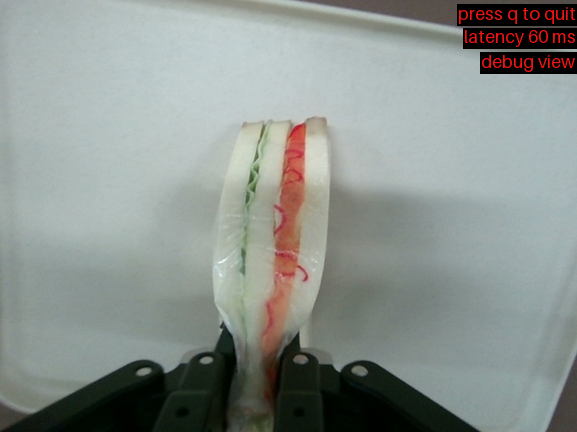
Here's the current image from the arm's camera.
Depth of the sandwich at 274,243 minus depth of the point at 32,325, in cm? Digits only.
-9.0
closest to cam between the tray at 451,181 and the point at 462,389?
tray at 451,181
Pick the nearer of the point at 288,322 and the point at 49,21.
point at 288,322
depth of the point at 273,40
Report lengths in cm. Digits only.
18.5
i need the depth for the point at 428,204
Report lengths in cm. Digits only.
20.7
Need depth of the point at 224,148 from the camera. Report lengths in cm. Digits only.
19.9
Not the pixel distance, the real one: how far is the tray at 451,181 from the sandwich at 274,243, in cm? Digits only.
12.5
